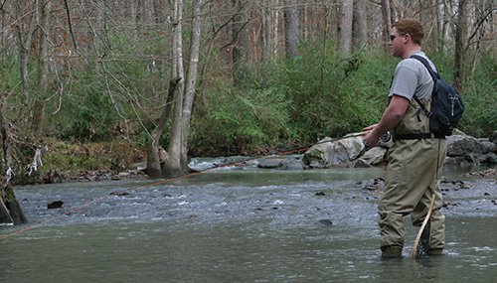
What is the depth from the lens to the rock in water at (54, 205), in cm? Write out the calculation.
Edge pixels: (47, 205), (63, 203)
Actual size across the view ≈ 23.6 cm
Size in the image = √((63 − 47)² + (205 − 203)²) = 16 px
Focal length ≈ 820 px
Depth = focal length × actual size / size in the image = 820 × 23.6 / 16 = 1209.5 cm
